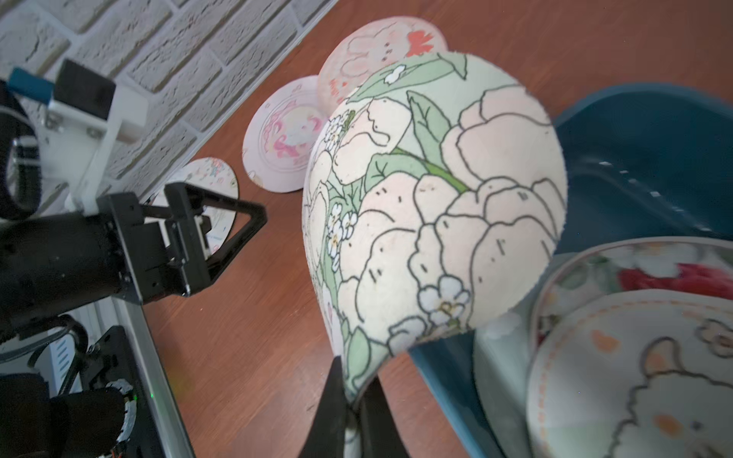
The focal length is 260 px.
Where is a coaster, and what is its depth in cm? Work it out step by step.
Location: (283, 129)
Opposite edges: (264, 188), (303, 77)
Size in the image = sqrt((303 - 264)^2 + (188 - 77)^2) = 118 px
Real size: about 16.1 cm
Depth = focal length * real size / size in the image = 260 * 16.1 / 118 = 35.5 cm
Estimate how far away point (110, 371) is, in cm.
30.5
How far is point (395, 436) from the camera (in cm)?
6.1
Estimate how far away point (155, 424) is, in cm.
27.5
